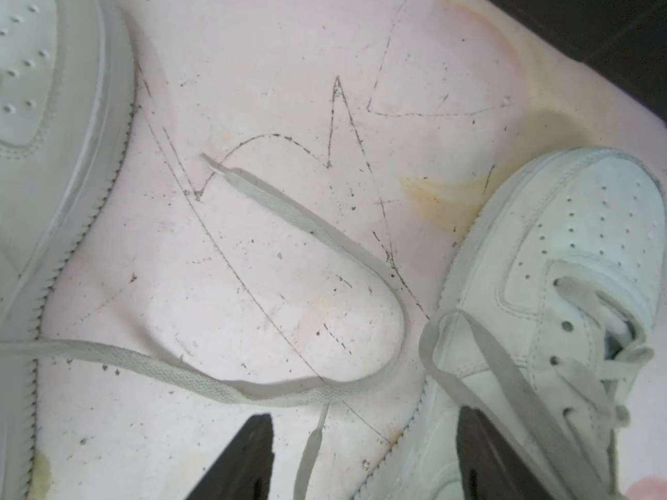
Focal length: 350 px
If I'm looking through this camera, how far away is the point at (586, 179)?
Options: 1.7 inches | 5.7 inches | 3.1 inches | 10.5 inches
5.7 inches
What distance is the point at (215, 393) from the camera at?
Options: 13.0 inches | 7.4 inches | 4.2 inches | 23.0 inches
7.4 inches
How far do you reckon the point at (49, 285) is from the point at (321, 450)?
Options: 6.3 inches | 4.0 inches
6.3 inches
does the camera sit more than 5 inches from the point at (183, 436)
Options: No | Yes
Yes
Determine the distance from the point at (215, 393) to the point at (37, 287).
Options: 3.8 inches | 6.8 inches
3.8 inches
